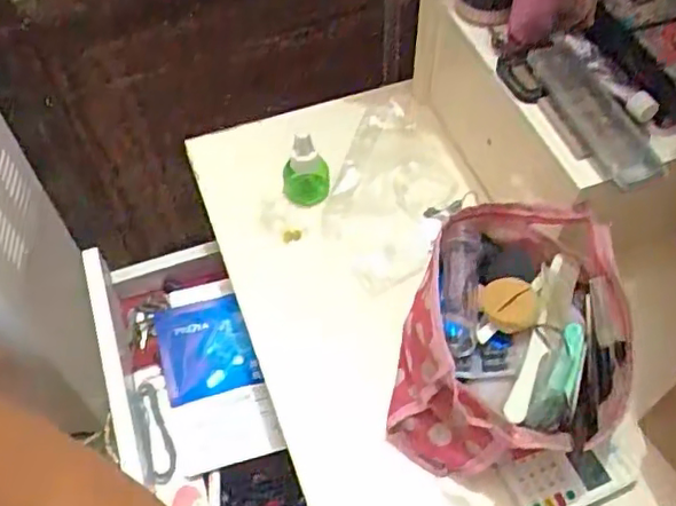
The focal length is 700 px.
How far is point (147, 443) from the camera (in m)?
0.65
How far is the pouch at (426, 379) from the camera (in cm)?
53.0
